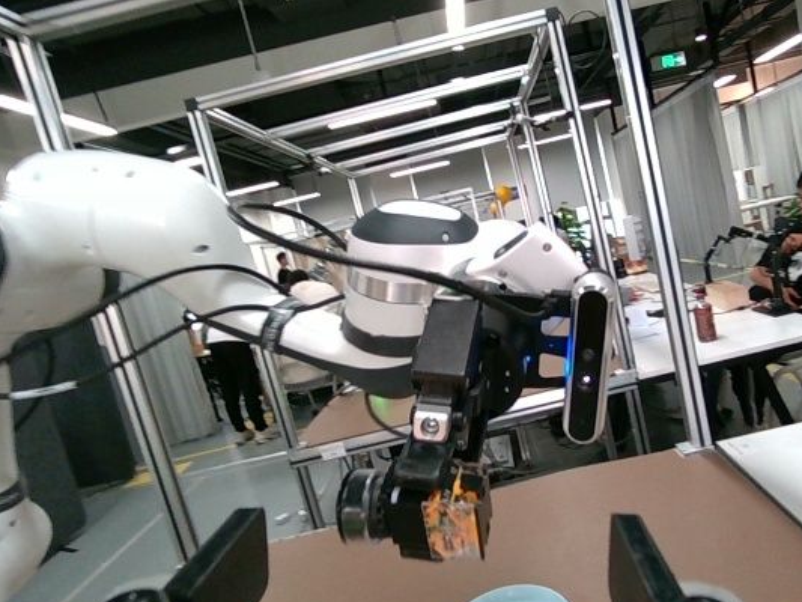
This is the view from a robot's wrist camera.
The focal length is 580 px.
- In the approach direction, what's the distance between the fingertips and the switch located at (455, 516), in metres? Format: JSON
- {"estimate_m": 0.214}
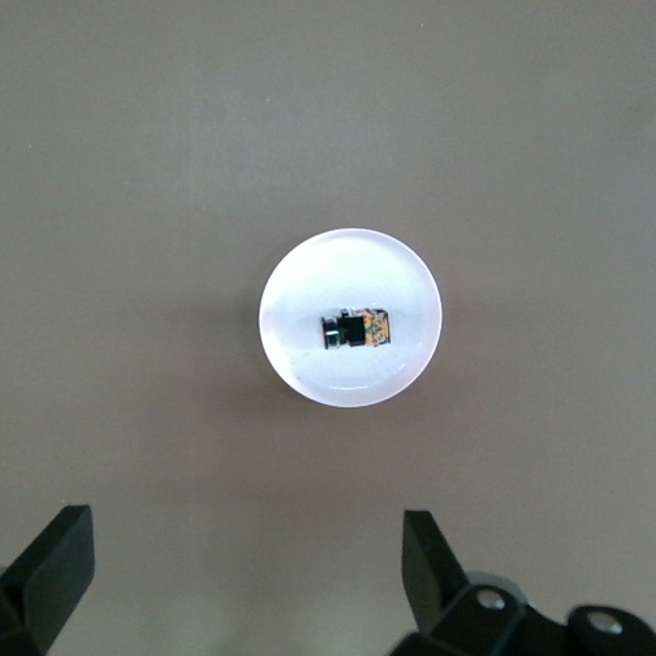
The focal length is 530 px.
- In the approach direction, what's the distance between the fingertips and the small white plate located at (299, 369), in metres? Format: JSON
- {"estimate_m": 0.401}
